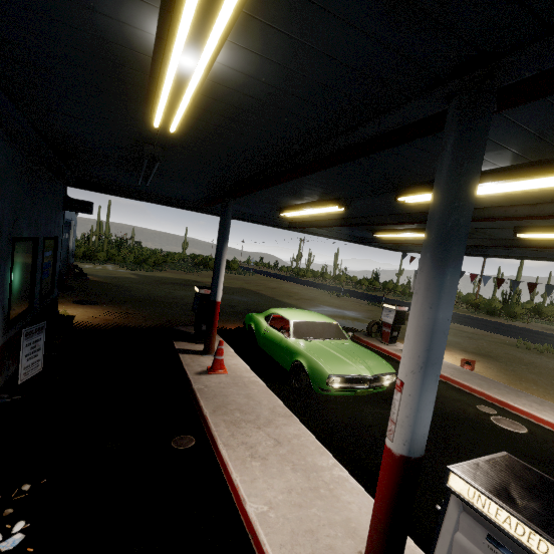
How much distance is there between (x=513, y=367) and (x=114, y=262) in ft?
136

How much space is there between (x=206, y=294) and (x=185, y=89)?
621cm

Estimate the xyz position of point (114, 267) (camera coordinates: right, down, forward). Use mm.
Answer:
(-17427, -920, 35344)

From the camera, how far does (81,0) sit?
222 centimetres

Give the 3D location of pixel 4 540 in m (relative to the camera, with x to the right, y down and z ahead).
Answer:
(-2.44, 2.36, 2.85)

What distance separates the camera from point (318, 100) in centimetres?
298

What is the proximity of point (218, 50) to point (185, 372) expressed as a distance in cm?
591

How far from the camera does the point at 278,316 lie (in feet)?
32.7

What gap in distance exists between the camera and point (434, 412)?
6.82 meters

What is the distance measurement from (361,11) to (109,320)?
435 inches

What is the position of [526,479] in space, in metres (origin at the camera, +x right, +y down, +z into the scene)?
(1.53, 1.24, 1.86)

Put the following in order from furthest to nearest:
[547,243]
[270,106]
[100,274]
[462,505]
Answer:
[100,274] > [547,243] > [270,106] > [462,505]

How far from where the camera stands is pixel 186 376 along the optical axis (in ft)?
21.9

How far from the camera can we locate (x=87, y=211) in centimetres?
973

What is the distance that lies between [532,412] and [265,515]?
722 cm

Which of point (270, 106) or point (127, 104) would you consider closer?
point (270, 106)

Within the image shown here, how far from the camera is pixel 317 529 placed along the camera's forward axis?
3126 mm

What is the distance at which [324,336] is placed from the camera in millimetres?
7932

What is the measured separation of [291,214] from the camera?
895cm

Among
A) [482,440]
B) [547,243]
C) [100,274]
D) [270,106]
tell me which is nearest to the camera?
[270,106]

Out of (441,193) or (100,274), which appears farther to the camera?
(100,274)

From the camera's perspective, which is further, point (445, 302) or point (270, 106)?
point (270, 106)

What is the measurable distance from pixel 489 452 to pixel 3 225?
8.79m
